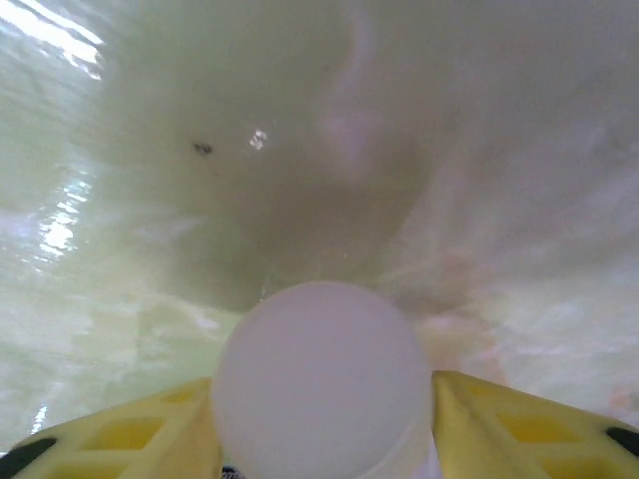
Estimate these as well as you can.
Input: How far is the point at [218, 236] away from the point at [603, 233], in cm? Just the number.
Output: 9.1
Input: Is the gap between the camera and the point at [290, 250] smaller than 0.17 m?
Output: Yep.
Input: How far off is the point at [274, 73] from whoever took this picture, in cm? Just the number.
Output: 5.6
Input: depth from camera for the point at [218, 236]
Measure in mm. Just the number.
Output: 81
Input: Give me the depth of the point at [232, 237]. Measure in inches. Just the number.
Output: 3.2
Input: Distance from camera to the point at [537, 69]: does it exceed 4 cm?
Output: Yep.
